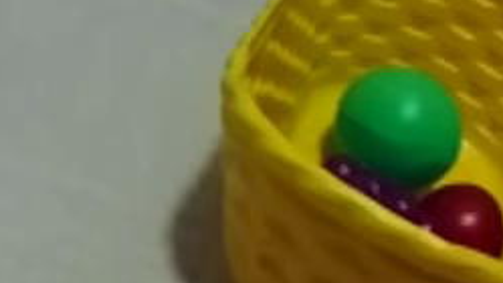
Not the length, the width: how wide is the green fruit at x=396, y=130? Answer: 6.2 centimeters
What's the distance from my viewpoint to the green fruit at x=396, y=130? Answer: 35.0 centimeters
